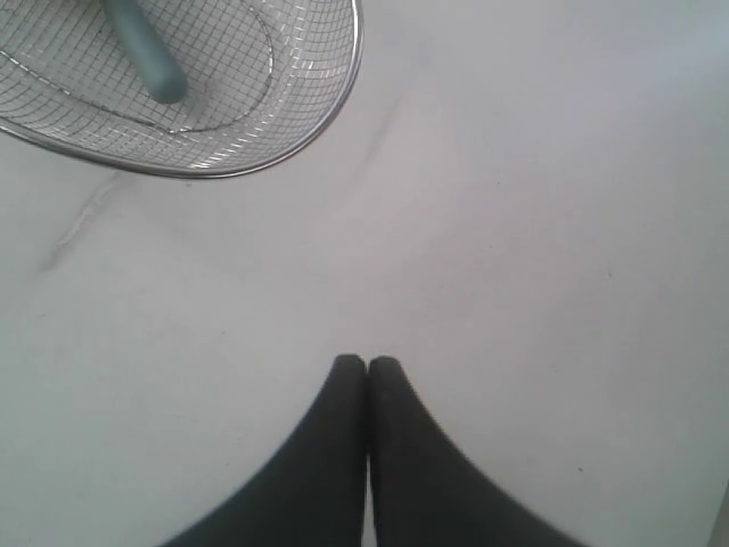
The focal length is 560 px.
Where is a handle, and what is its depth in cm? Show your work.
Location: (161, 73)
Edge pixels: (128, 58), (160, 37)
Span in pixels = √((160 − 128)² + (58 − 37)²) = 38 px
Actual span ≈ 2.3 cm
Depth = focal length × actual span ÷ span in pixels = 560 × 2.3 ÷ 38 = 33.9 cm
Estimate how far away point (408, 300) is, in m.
0.393
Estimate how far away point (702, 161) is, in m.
0.475
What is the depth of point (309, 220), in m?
0.381
